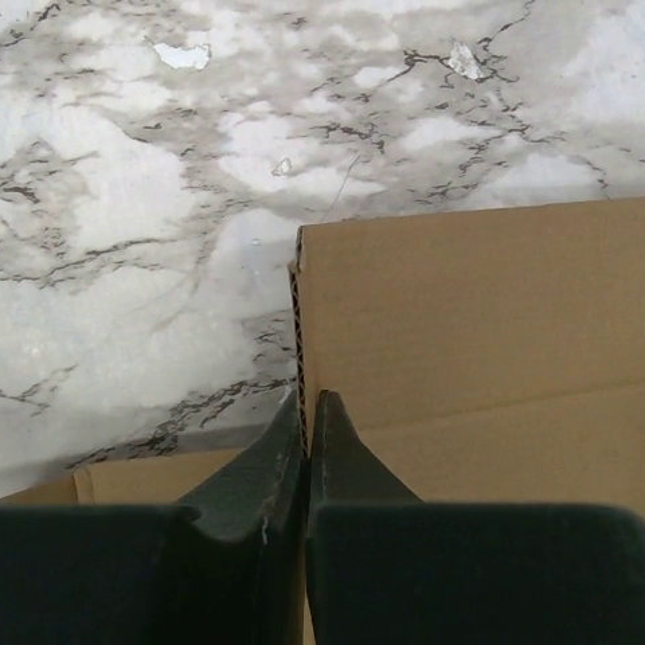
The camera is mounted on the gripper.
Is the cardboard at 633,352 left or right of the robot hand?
right
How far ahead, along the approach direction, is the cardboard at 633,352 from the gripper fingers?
approximately 1.3in
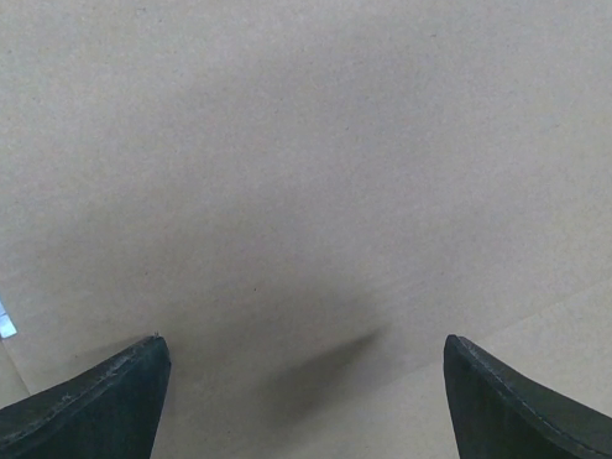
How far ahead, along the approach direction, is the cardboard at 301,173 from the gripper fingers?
approximately 1.7in
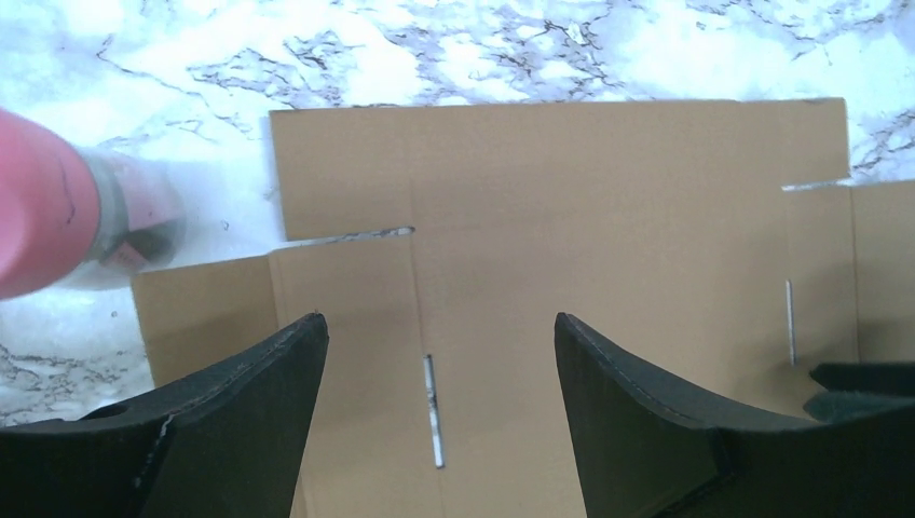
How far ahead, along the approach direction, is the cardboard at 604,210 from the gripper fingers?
approximately 4.4in
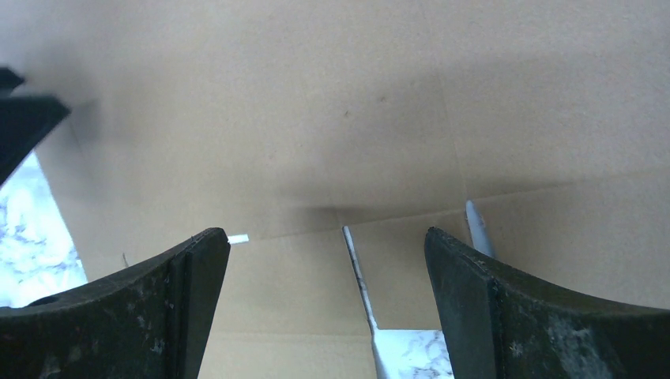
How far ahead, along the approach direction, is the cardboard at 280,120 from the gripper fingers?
approximately 2.0in
